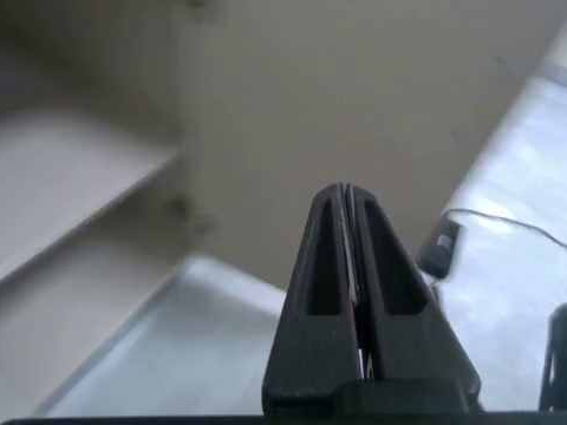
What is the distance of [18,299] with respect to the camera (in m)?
0.59

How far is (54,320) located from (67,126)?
0.942 feet

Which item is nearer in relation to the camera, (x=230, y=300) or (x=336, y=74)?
(x=336, y=74)

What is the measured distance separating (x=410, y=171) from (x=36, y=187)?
0.42 meters

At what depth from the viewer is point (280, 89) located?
43.8cm

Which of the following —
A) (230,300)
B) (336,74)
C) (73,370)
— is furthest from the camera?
(230,300)

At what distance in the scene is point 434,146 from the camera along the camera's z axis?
41.0cm

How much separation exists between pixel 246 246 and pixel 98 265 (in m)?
0.24

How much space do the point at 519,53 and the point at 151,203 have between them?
0.62 m

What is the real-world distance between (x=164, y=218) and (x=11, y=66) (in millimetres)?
320

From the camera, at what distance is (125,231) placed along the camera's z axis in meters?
0.71

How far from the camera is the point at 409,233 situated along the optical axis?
0.50 m

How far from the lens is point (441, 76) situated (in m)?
0.36

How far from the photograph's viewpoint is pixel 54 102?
1.770 ft

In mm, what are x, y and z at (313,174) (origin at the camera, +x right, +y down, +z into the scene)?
(40, -49, 498)

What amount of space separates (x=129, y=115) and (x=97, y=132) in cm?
5.7

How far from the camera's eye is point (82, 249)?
666 millimetres

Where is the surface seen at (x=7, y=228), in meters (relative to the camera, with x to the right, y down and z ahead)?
(-0.272, 0.016, 0.401)

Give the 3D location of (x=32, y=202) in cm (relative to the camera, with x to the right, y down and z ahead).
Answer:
(-26.3, -1.0, 42.6)

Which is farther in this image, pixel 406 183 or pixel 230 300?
pixel 230 300

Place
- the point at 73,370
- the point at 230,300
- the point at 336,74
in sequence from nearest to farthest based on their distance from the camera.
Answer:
1. the point at 336,74
2. the point at 73,370
3. the point at 230,300

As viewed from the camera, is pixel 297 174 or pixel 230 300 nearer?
pixel 297 174

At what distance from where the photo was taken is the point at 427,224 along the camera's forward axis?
48.1 centimetres
